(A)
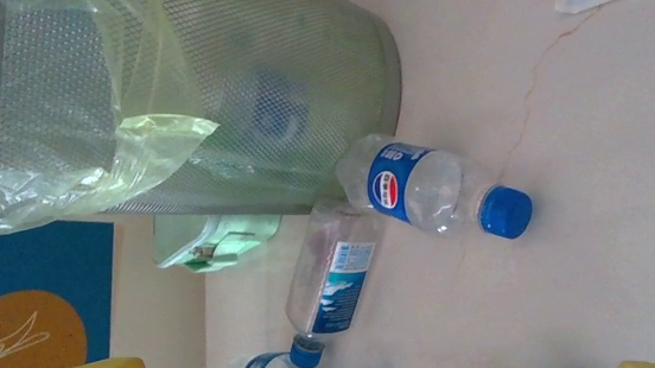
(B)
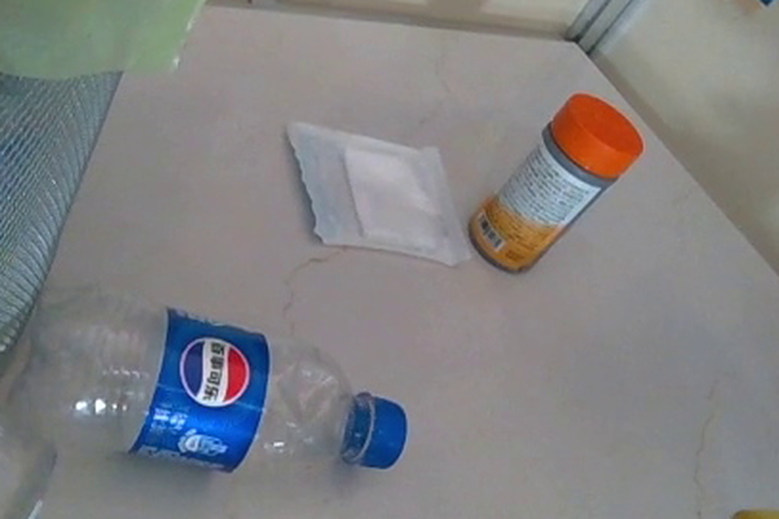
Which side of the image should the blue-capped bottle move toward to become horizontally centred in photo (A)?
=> left
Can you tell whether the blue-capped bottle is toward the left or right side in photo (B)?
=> left
